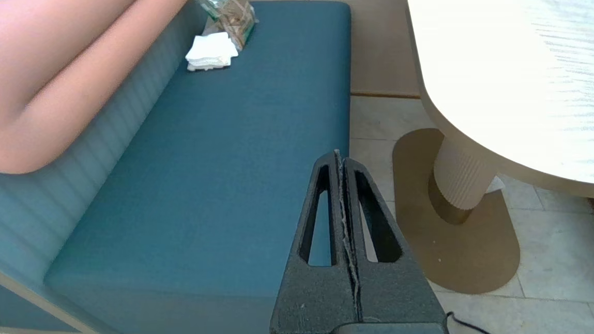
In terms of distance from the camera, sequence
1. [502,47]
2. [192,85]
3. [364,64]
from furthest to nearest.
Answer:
[364,64]
[192,85]
[502,47]

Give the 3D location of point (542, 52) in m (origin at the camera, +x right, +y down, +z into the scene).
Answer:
(0.349, -0.163, 0.471)

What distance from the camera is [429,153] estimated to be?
1.302 meters

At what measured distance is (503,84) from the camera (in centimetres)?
42.0

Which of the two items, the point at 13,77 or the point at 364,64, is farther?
the point at 364,64

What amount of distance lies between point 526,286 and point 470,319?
0.226 m

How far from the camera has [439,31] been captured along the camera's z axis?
1.702ft

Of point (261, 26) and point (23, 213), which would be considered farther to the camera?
point (261, 26)

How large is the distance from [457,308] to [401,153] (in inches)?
23.28

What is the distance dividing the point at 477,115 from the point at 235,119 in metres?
0.607

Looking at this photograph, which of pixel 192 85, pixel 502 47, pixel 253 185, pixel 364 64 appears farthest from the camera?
pixel 364 64

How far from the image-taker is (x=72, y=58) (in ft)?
1.993

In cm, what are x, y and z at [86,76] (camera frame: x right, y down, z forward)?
(-37.6, -16.2, 61.4)

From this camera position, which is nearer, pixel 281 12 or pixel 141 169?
pixel 141 169

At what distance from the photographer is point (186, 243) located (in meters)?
0.625

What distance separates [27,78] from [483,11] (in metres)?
0.731

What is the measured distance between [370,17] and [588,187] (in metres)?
1.313

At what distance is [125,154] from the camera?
2.616ft

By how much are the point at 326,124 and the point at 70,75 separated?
0.528 metres

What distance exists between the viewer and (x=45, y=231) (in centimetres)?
61.8

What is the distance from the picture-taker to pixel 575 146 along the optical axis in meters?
0.342

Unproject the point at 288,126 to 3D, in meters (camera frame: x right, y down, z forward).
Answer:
(-0.022, -0.099, 0.839)

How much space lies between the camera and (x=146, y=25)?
0.770m
